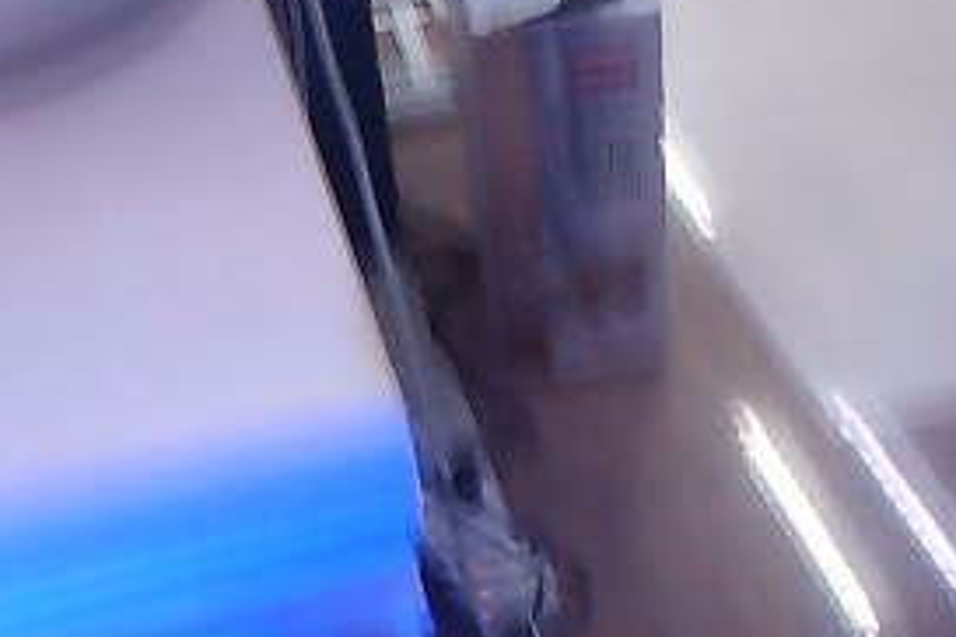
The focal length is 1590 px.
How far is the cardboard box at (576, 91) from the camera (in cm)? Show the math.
Real size ≈ 17.9 cm
Opposite edges: (459, 102), (658, 84)
Size in pixels = √((658 − 459)² + (102 − 84)²) = 200 px
Distance from the camera = focal length × real size ÷ size in pixels = 1590 × 17.9 ÷ 200 = 142.3 cm
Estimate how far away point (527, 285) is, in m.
1.548
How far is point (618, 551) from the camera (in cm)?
138.8
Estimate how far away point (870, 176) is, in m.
1.851
